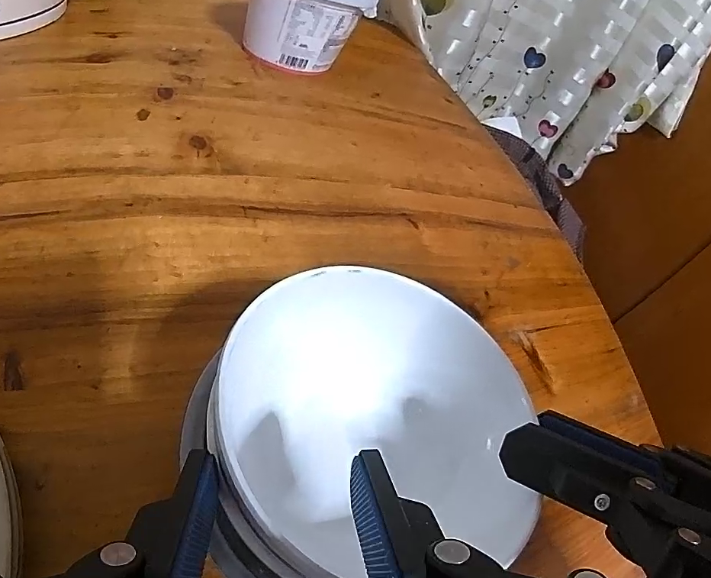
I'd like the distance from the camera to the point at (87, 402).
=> 16.6 cm.
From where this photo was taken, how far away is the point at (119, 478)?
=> 15.5 cm.
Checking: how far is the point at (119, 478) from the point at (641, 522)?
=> 17.8 cm.
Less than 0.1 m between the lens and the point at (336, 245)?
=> Nope.
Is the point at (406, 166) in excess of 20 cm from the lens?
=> Yep.
